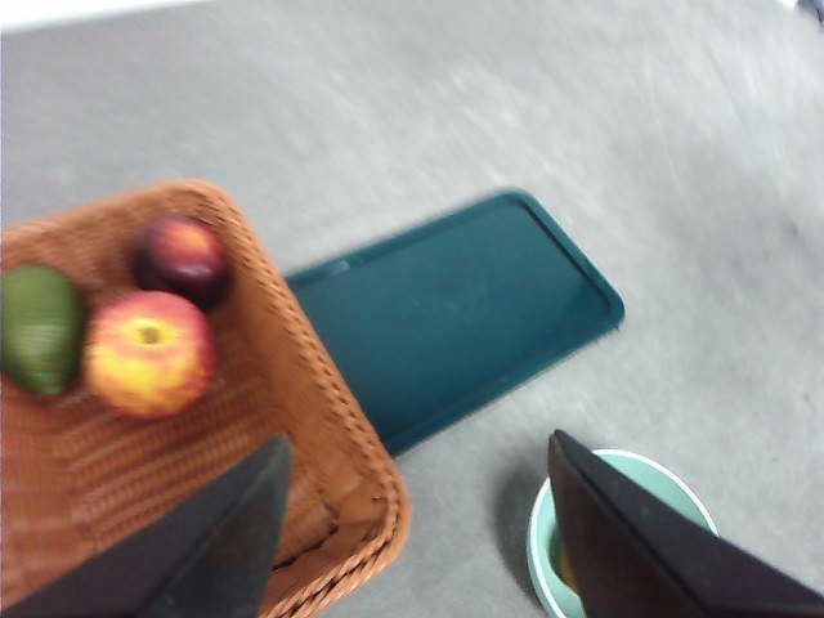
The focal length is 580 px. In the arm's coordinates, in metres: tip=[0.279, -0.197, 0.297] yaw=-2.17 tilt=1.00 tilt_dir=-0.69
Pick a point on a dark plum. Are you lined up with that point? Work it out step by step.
Dark plum: at (184, 258)
Spot straight below the gripper: below the picture
Error right in the picture ≈ -0.127 m
Error up in the picture ≈ 0.200 m
Picture right, in the arm's axes = (cos(yaw), sin(yaw)) = (cos(-2.17), sin(-2.17)) = (-0.564, -0.826)
Picture up, in the arm's axes = (-sin(yaw), cos(yaw)) = (0.826, -0.564)
Move = error right × picture right + error up × picture up = -0.127 × (-0.564, -0.826) + 0.200 × (0.826, -0.564) = (0.237, -0.008) m
Target = tip + move = (0.279, -0.197) + (0.237, -0.008) = (0.516, -0.205) m
Distance to move = √(0.237² + (-0.008)²) = 0.237 m
Lined up (within 0.02 m)? 0.237 ≥ 0.02, so no
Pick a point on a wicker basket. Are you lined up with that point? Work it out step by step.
Wicker basket: at (259, 426)
Spot straight below the gripper: below the picture
Error right in the picture ≈ -0.075 m
Error up in the picture ≈ 0.120 m
Picture right, in the arm's axes = (cos(yaw), sin(yaw)) = (cos(-2.17), sin(-2.17)) = (-0.564, -0.826)
Picture up, in the arm's axes = (-sin(yaw), cos(yaw)) = (0.826, -0.564)
Move = error right × picture right + error up × picture up = -0.075 × (-0.564, -0.826) + 0.120 × (0.826, -0.564) = (0.141, -0.006) m
Target = tip + move = (0.279, -0.197) + (0.141, -0.006) = (0.420, -0.203) m
Distance to move = √(0.141² + (-0.006)²) = 0.141 m
Lined up (within 0.02 m)? 0.141 ≥ 0.02, so no
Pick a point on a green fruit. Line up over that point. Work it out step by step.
Green fruit: at (39, 328)
Spot straight below the gripper: below the picture
Error right in the picture ≈ -0.199 m
Error up in the picture ≈ 0.148 m
Picture right, in the arm's axes = (cos(yaw), sin(yaw)) = (cos(-2.17), sin(-2.17)) = (-0.564, -0.826)
Picture up, in the arm's axes = (-sin(yaw), cos(yaw)) = (0.826, -0.564)
Move = error right × picture right + error up × picture up = -0.199 × (-0.564, -0.826) + 0.148 × (0.826, -0.564) = (0.234, 0.081) m
Target = tip + move = (0.279, -0.197) + (0.234, 0.081) = (0.513, -0.116) m
Distance to move = √(0.234² + 0.081²) = 0.248 m
Lined up to begin with (within 0.02 m)? 0.248 ≥ 0.02, so no
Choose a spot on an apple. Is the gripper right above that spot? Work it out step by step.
Apple: at (148, 352)
Spot straight below the gripper: below the picture
Error right in the picture ≈ -0.130 m
Error up in the picture ≈ 0.129 m
Picture right, in the arm's axes = (cos(yaw), sin(yaw)) = (cos(-2.17), sin(-2.17)) = (-0.564, -0.826)
Picture up, in the arm's axes = (-sin(yaw), cos(yaw)) = (0.826, -0.564)
Move = error right × picture right + error up × picture up = -0.130 × (-0.564, -0.826) + 0.129 × (0.826, -0.564) = (0.180, 0.035) m
Target = tip + move = (0.279, -0.197) + (0.180, 0.035) = (0.459, -0.162) m
Distance to move = √(0.180² + 0.035²) = 0.183 m
Lined up (within 0.02 m)? 0.183 ≥ 0.02, so no
